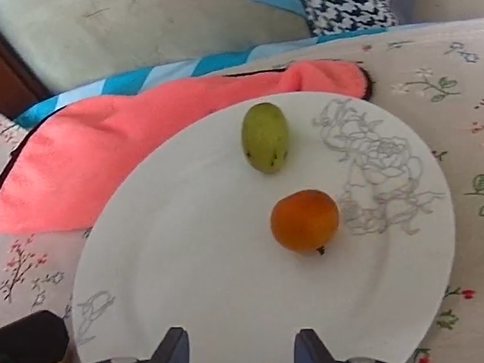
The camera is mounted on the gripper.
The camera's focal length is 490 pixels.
**Question:** In the picture, does the path from the white plate at (x=180, y=248) to the green fruit at (x=263, y=134) go down or up?
**Answer:** Up.

**Question:** In terms of the image's left and right, which way does the orange at (x=303, y=221) go to reach the white plate at (x=180, y=248)?
**Answer:** Left.

**Question:** Toward the white plate at (x=180, y=248): must the green fruit at (x=263, y=134) shift left or right in the frame?
**Answer:** Left.

**Question:** width of the green fruit at (x=263, y=134) more than 0.01 meters?
**Answer:** Yes.

